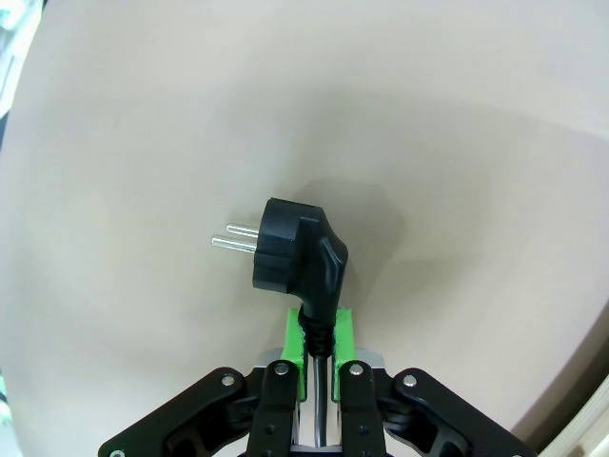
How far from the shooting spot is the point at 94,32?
128 millimetres

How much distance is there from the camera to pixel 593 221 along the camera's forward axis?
151 mm

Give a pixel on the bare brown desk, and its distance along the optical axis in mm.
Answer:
[456,144], 144 mm

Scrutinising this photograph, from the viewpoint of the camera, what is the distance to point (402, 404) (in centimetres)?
9.0

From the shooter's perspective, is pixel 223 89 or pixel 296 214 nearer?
pixel 296 214

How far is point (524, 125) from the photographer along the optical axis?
0.139 metres

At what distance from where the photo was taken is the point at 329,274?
117 millimetres

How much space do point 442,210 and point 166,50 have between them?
14.8 cm

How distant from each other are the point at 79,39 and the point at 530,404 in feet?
1.192

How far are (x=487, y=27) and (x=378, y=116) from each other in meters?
0.075

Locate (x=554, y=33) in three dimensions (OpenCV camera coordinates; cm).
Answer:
(13.2, -10.7, 12.3)

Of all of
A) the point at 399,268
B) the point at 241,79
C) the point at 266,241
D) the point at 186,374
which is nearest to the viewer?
the point at 266,241

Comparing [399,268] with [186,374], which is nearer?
[399,268]

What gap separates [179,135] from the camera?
0.144m

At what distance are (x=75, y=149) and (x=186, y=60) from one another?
0.244 feet

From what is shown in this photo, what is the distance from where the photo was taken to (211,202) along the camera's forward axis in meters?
0.154

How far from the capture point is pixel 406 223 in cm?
15.5

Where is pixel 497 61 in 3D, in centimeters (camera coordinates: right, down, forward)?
(9.2, -8.3, 13.1)
